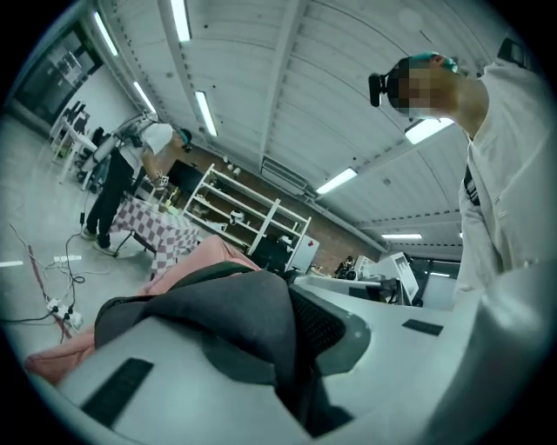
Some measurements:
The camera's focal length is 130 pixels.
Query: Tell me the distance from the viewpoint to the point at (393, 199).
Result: Approx. 239.0 cm
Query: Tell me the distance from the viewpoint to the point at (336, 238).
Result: Approx. 429.8 cm
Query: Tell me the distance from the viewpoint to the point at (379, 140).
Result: Approx. 150.6 cm
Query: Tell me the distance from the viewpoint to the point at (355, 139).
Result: Approx. 173.8 cm
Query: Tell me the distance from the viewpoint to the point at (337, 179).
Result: Approx. 232.5 cm
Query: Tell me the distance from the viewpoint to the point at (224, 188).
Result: Approx. 364.3 cm
